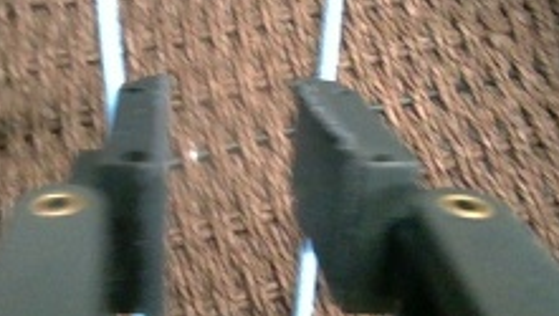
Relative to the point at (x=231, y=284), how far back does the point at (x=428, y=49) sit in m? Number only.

0.050

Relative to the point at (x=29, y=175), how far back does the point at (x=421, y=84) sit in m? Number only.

0.044

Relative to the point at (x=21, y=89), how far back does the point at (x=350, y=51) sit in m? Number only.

0.034

